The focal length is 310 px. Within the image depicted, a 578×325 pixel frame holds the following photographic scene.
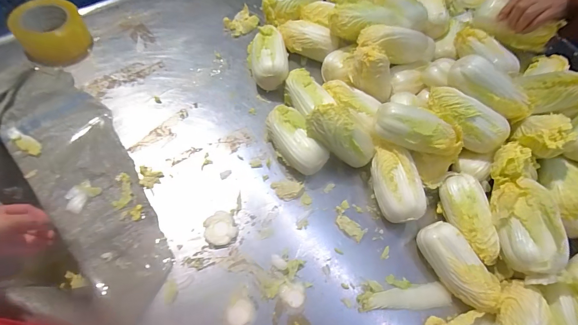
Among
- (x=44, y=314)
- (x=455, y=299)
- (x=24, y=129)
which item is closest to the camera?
(x=44, y=314)

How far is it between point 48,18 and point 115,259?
1.612ft

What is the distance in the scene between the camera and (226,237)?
1.637ft

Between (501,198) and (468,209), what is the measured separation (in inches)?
1.97

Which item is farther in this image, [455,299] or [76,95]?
[76,95]

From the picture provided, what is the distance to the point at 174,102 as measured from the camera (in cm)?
60.6

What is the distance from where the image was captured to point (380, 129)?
52.7 centimetres

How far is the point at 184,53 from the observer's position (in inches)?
26.27

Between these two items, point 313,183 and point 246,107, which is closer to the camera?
point 313,183

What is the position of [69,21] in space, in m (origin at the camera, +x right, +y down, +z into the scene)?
(-0.436, -0.280, 0.620)

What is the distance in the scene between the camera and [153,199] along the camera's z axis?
20.16 inches

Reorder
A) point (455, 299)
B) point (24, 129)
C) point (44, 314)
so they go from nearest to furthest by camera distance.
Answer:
point (44, 314) < point (455, 299) < point (24, 129)

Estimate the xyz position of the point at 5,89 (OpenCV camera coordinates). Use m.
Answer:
(-0.504, -0.129, 0.554)

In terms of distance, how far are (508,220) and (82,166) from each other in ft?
2.220

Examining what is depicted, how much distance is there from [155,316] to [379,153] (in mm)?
426

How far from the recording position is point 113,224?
484mm

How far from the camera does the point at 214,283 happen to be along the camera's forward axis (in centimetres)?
46.8

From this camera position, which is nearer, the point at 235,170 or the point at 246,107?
the point at 235,170

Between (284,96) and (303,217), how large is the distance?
0.245 meters

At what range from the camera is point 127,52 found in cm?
64.5

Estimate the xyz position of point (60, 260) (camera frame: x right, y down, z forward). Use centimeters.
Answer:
(-59.5, 25.6, 81.1)

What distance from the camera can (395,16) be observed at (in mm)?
609

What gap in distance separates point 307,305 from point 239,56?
508 millimetres
